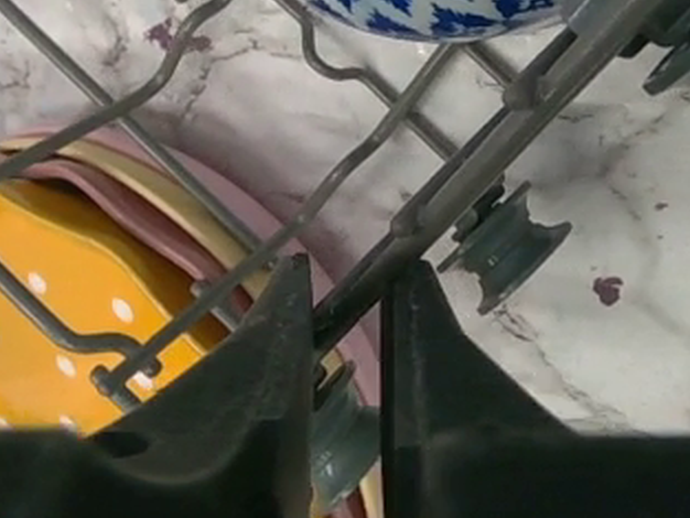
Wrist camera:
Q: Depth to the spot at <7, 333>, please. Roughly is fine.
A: 30 centimetres
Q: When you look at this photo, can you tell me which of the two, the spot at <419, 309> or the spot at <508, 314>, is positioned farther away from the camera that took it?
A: the spot at <508, 314>
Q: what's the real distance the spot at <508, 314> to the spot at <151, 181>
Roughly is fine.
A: 11 centimetres
